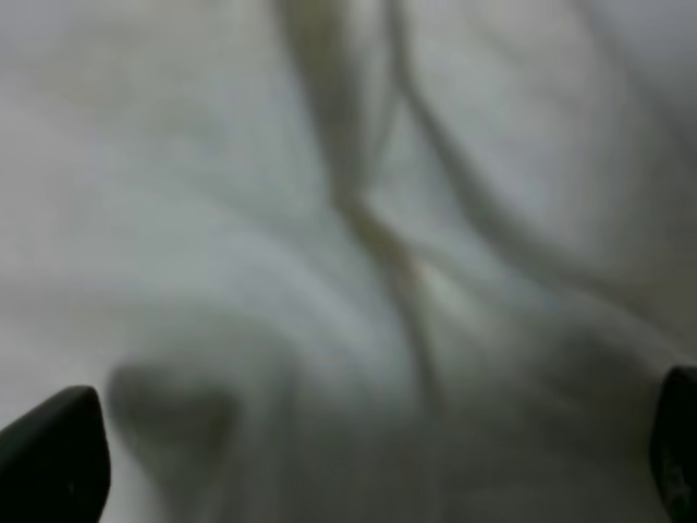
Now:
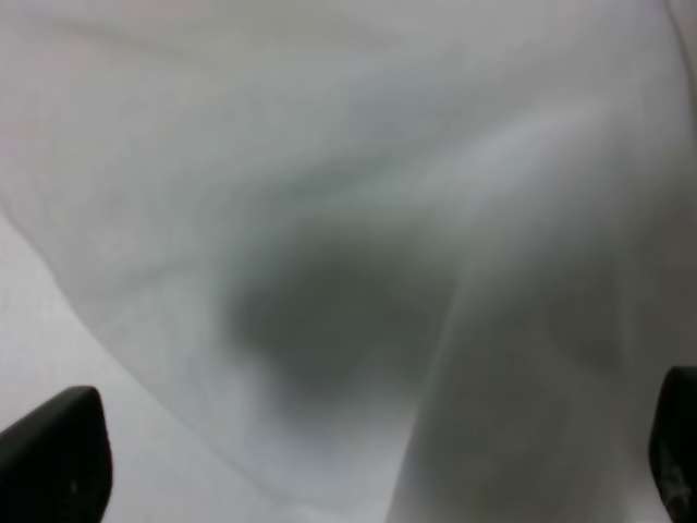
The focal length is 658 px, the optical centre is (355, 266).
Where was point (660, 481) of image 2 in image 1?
on the gripper
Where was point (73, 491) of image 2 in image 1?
on the gripper
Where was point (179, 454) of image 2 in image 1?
out of view
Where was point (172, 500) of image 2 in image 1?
out of view
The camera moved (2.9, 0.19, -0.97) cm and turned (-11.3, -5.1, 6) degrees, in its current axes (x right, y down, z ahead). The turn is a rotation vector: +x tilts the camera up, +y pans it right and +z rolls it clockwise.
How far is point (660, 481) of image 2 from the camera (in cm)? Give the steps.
In image 1: it moves with the camera, so can't triangulate
Estimated depth ≈ 12.1 cm
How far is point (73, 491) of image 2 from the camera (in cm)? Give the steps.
In image 1: it moves with the camera, so can't triangulate
Estimated depth ≈ 11.0 cm
